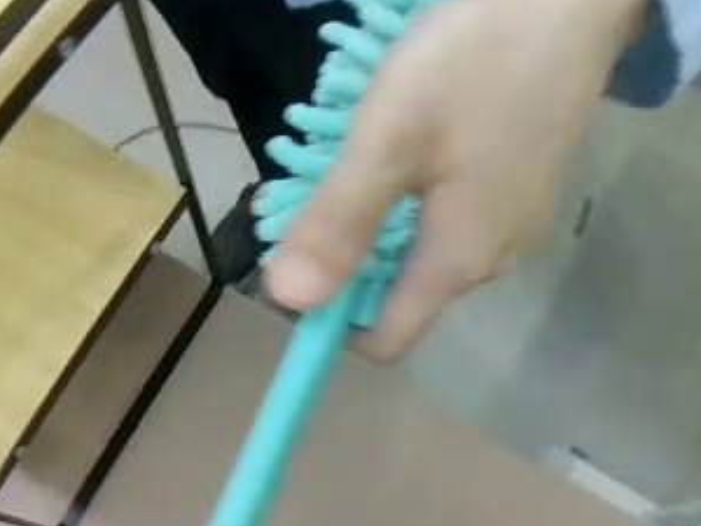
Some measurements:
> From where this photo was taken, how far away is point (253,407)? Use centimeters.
56.6 cm
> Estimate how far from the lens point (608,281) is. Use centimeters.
153.7 cm
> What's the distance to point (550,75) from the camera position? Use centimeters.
22.7 cm
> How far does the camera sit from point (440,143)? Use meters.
0.223 m
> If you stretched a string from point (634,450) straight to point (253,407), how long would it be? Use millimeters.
1055 mm
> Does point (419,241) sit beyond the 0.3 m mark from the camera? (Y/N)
N
